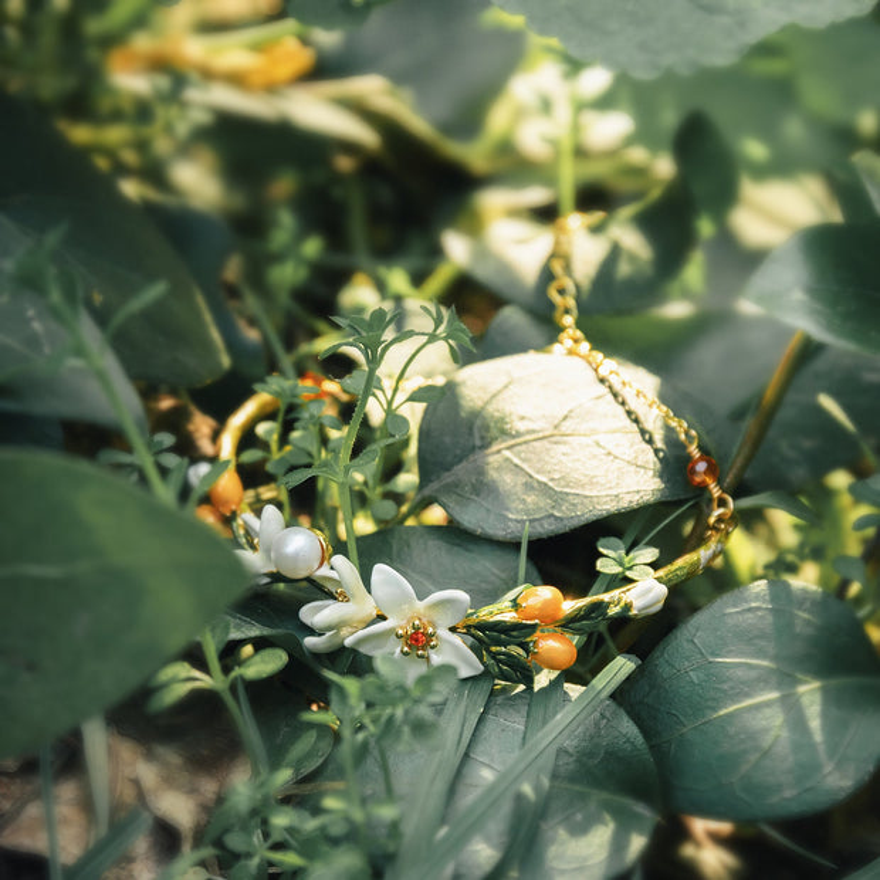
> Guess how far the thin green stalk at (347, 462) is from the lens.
177 mm
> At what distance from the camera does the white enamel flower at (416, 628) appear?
177 mm
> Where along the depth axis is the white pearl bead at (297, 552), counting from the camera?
177 mm
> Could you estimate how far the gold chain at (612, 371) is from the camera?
202 mm
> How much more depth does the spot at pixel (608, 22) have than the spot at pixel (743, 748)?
29 mm
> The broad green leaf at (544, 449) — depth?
194 mm
